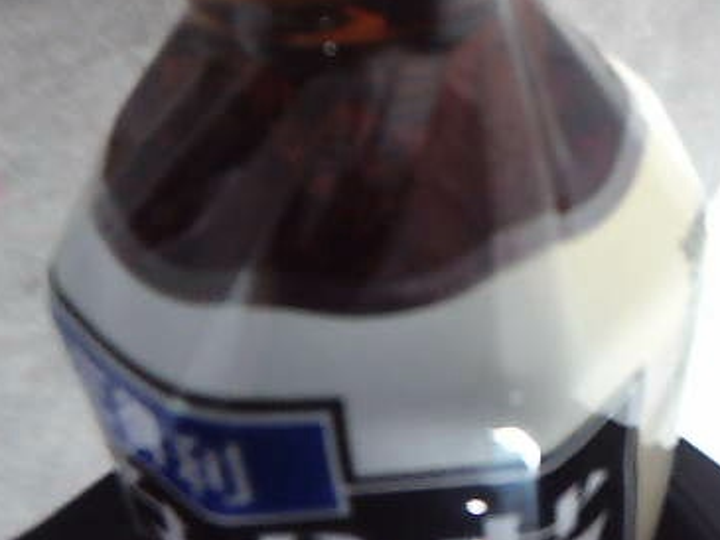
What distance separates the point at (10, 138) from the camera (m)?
It's about 0.232 metres away.
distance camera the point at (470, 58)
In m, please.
Roughly 0.066 metres from the viewpoint.
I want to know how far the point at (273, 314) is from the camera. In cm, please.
Roughly 5.4 centimetres from the viewpoint.
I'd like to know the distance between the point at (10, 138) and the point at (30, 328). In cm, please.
I get 6.6 centimetres.
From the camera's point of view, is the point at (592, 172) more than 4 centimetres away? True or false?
true
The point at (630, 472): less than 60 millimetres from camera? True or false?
false
